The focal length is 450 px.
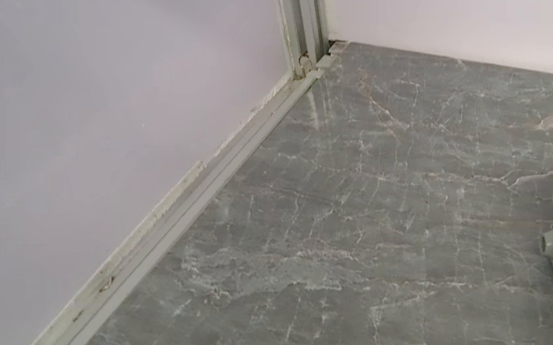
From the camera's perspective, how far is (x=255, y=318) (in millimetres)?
241

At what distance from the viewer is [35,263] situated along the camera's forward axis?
30.8 cm

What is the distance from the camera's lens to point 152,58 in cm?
36.5

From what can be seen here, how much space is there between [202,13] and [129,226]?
0.165 meters

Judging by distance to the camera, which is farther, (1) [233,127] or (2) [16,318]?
(1) [233,127]

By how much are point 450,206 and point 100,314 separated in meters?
0.212

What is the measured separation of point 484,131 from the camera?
1.046ft

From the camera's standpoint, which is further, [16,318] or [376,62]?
[376,62]

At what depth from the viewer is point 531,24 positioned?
0.381m

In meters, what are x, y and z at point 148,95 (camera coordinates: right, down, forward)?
(-0.084, -0.048, 0.365)

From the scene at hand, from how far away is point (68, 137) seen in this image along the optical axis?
0.320 metres

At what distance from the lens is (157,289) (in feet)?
0.896

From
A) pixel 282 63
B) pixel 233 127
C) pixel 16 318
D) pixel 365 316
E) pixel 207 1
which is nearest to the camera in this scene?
pixel 365 316

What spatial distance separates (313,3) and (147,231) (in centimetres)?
26.6

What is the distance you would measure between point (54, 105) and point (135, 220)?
9.0cm

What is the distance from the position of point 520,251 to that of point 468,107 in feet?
0.478

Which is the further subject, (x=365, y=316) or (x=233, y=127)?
(x=233, y=127)

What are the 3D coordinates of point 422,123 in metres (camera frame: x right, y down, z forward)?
(0.114, -0.036, 0.340)

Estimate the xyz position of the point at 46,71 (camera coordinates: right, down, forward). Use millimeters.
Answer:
(-123, -49, 308)

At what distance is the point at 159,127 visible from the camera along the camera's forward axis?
37.6 cm

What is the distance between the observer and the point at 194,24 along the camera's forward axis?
39.3 cm

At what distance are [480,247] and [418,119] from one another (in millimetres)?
132

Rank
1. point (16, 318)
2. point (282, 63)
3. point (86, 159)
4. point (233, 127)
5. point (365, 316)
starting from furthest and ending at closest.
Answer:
point (282, 63)
point (233, 127)
point (86, 159)
point (16, 318)
point (365, 316)
